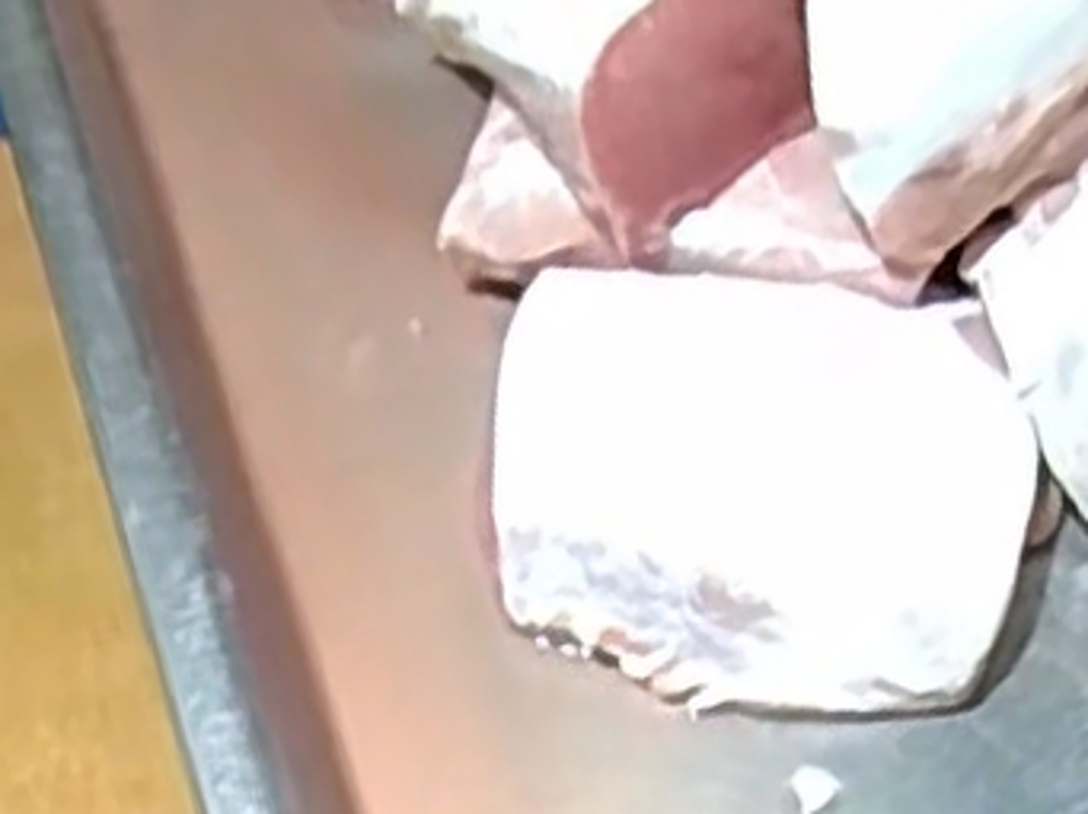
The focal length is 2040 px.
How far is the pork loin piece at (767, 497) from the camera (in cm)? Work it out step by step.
Opposite edges: (489, 493), (1042, 493)
Real size ≈ 18.0 cm
Apparent size = 1042 − 489 = 553 px
Depth = focal length × real size ÷ apparent size = 2040 × 18.0 ÷ 553 = 66.4 cm
